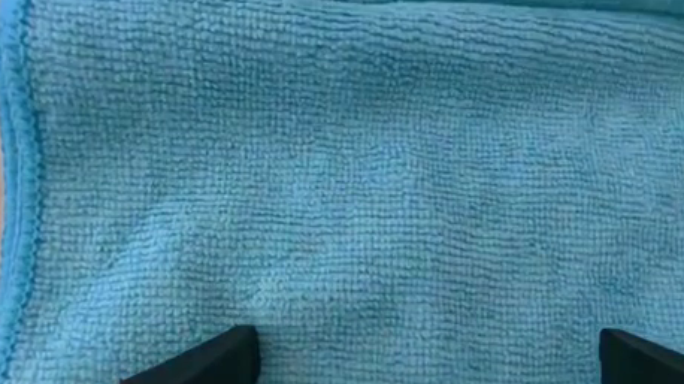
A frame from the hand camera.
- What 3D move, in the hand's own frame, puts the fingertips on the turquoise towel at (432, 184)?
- right by 0.1 centimeters; up by 3.4 centimeters; forward by 1.9 centimeters
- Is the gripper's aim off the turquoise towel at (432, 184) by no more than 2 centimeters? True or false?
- false
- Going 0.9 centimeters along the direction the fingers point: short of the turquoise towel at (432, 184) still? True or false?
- true
